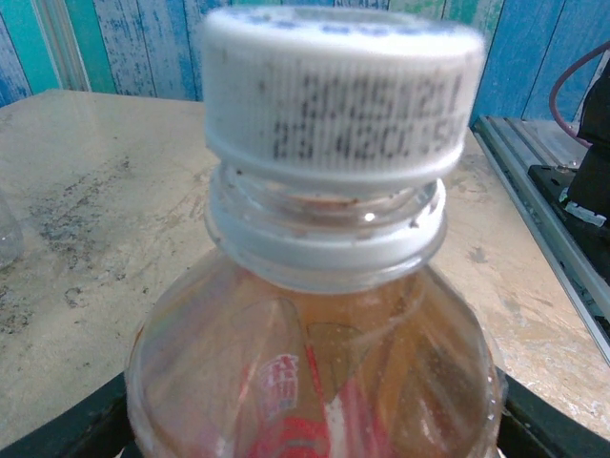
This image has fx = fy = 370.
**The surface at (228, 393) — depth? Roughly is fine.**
5 centimetres

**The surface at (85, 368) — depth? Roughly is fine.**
21 centimetres

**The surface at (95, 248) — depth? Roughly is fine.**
30 centimetres

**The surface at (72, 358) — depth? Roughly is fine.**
22 centimetres

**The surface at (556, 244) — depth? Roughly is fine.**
34 centimetres

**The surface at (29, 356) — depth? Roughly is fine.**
22 centimetres

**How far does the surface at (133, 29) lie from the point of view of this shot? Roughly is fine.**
63 centimetres

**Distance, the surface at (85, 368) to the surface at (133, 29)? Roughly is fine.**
62 centimetres

